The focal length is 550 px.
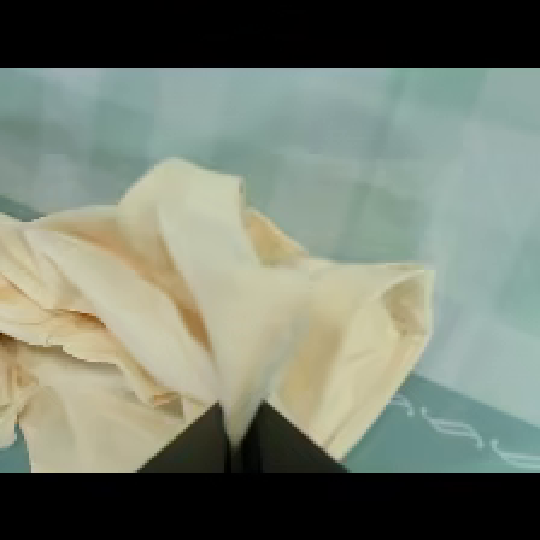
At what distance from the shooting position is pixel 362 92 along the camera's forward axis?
26.1 centimetres

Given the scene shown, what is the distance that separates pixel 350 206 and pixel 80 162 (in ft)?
0.566

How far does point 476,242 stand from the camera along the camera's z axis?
0.255m

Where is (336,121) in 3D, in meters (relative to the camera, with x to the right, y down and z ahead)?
(0.050, -0.088, 0.270)

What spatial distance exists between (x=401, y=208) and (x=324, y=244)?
4.3cm

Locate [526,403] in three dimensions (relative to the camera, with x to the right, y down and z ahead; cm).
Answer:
(13.8, 4.8, 26.1)

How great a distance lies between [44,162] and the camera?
356mm

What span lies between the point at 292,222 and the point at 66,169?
0.508 ft

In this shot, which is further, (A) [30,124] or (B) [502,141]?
(A) [30,124]

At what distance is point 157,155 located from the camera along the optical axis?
0.319m

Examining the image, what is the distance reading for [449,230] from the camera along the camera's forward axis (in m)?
0.259

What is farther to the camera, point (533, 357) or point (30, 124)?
point (30, 124)

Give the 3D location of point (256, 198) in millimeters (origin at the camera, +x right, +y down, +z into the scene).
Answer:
(12, -55, 300)

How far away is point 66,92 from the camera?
335 mm

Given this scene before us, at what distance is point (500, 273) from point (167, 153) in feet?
0.611

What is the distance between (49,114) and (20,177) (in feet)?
0.163

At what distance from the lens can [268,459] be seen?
145mm

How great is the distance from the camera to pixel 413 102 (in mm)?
253

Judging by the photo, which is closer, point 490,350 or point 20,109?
point 490,350

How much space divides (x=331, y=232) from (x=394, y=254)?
34 millimetres

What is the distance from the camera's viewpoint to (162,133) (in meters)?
0.314
